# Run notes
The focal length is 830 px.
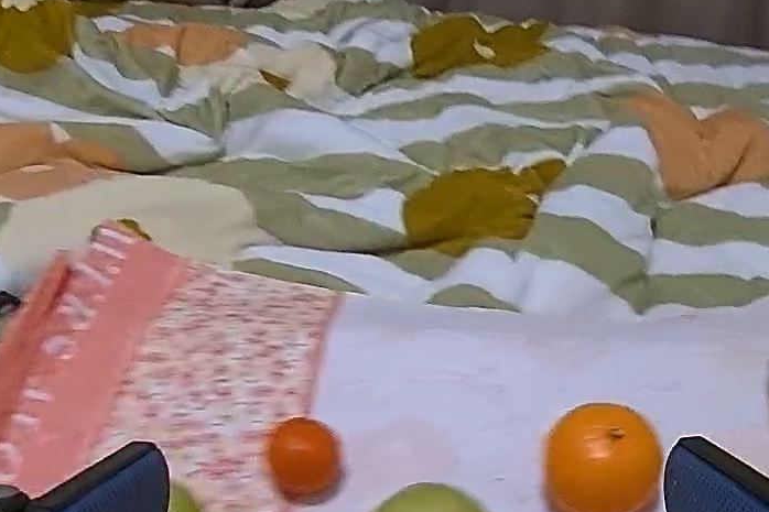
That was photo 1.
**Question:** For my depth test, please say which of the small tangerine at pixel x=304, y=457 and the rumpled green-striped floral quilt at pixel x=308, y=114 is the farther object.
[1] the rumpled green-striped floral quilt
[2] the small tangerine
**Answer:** 1

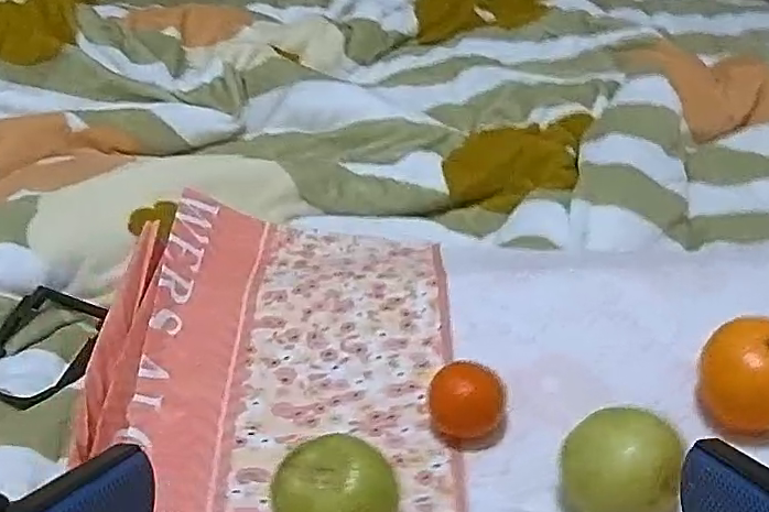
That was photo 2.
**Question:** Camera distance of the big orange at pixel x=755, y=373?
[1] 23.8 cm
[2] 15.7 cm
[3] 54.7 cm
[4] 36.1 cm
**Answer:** 4

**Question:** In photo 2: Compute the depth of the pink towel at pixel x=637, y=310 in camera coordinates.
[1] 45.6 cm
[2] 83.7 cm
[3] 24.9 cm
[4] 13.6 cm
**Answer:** 1

